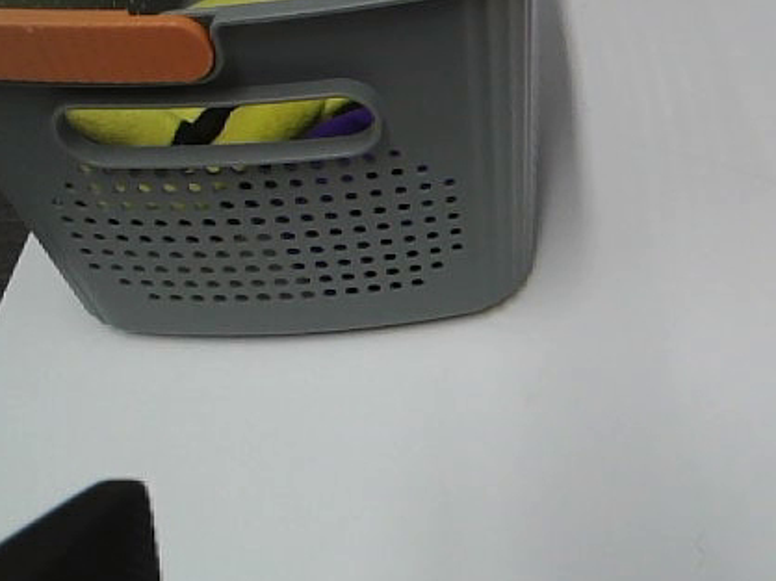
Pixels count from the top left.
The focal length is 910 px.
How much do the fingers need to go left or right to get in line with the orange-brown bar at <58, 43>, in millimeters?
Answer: In the left-right direction, the orange-brown bar at <58, 43> is displaced from the claw by 140 millimeters to the left.
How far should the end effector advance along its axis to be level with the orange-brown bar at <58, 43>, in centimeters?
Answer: Measured along the approach axis, the fingertips are short of the orange-brown bar at <58, 43> by 20.2 centimeters.
